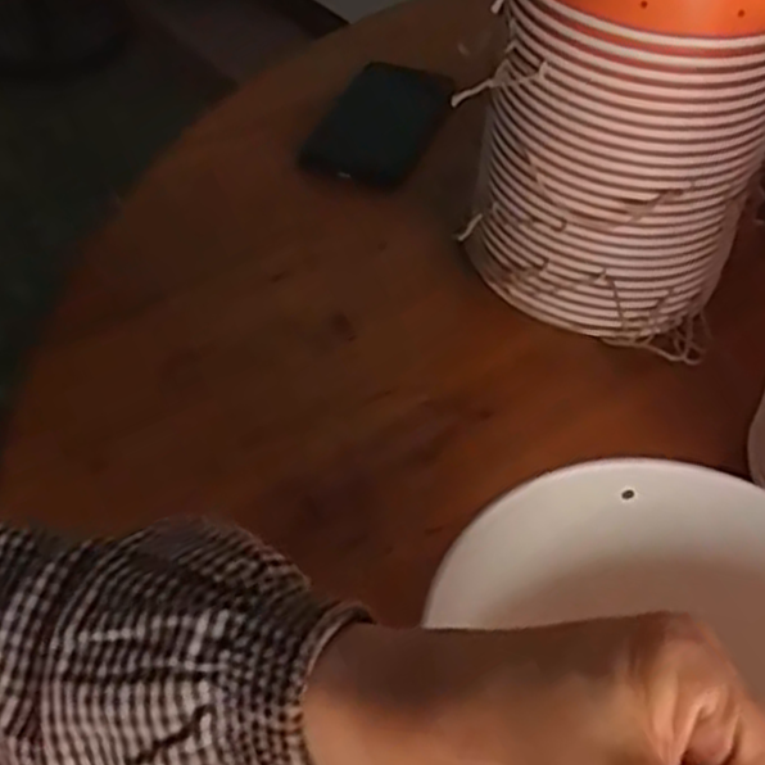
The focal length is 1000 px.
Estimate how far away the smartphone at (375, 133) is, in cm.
79.1
